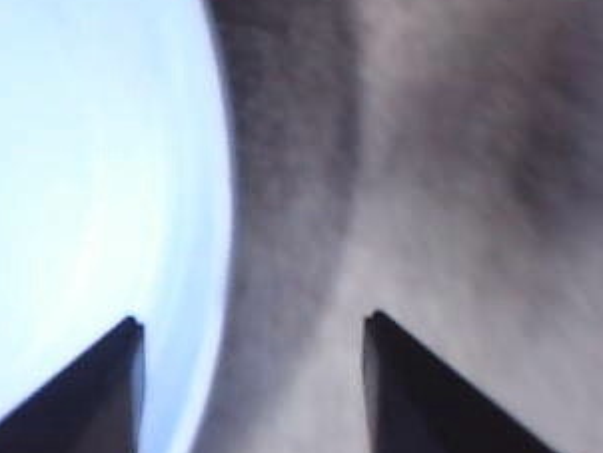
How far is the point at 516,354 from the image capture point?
0.484ft

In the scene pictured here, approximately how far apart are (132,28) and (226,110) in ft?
0.08

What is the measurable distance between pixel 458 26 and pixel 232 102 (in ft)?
0.14

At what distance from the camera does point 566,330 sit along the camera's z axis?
14.3 centimetres

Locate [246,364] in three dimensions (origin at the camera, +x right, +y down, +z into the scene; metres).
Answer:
(-0.010, 0.025, 0.170)

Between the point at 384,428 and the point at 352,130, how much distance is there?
0.06m

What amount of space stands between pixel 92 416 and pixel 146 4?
3.51 inches

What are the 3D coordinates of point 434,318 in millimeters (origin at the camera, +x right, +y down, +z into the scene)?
(22, 15, 152)

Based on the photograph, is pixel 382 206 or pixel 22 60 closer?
pixel 382 206

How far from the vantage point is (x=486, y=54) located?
0.460 feet

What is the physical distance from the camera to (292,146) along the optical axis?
157mm

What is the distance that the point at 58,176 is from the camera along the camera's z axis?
0.581ft

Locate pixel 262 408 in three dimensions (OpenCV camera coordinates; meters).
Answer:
(-0.007, 0.033, 0.170)

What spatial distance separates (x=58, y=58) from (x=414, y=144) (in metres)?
0.07

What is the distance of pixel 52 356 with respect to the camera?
0.19 metres

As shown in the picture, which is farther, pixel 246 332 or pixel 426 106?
pixel 246 332

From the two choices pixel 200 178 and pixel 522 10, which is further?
pixel 200 178

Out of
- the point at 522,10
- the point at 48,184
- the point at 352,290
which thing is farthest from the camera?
the point at 48,184

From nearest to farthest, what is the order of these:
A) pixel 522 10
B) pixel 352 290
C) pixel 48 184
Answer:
pixel 522 10 → pixel 352 290 → pixel 48 184

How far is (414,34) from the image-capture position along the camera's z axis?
144mm

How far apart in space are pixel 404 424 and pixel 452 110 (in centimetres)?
5.9

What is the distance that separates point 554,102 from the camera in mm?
137

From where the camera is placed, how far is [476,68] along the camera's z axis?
0.14 m
